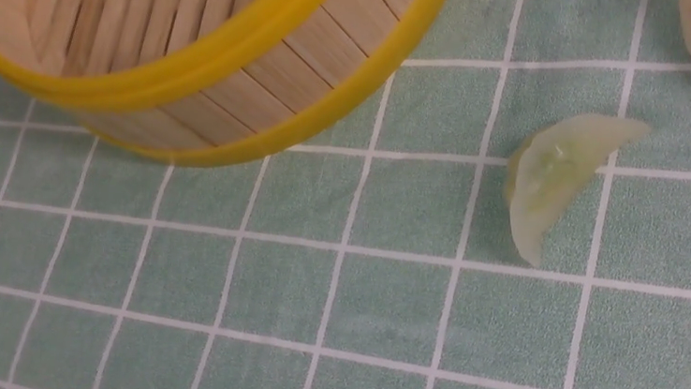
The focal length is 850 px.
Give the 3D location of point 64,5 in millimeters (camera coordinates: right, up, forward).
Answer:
(-124, 84, 407)

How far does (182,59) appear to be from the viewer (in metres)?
0.31

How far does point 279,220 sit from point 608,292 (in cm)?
13.6

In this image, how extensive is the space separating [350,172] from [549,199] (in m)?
0.09

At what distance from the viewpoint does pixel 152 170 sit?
388mm

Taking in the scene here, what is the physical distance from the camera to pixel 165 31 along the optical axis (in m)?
0.37

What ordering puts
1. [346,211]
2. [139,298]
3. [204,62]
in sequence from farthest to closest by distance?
[139,298], [346,211], [204,62]

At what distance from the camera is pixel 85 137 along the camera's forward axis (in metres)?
0.41

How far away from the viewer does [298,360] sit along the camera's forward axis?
1.040ft

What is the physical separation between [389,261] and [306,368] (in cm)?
5.0

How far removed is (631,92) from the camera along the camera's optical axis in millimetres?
292

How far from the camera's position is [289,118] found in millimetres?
341

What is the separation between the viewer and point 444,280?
0.30m

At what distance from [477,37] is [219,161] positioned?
0.12m

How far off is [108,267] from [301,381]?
0.373 feet

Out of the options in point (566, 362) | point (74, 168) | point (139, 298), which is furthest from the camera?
point (74, 168)

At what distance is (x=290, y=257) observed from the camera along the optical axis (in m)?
0.34

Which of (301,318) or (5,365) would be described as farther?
(5,365)

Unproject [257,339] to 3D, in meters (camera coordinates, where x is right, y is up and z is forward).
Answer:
(-0.033, -0.056, 0.329)

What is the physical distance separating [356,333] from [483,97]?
0.10 metres

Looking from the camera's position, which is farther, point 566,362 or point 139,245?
point 139,245

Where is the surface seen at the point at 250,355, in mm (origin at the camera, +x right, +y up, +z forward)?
(-36, -62, 328)

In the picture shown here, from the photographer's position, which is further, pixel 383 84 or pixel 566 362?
pixel 383 84
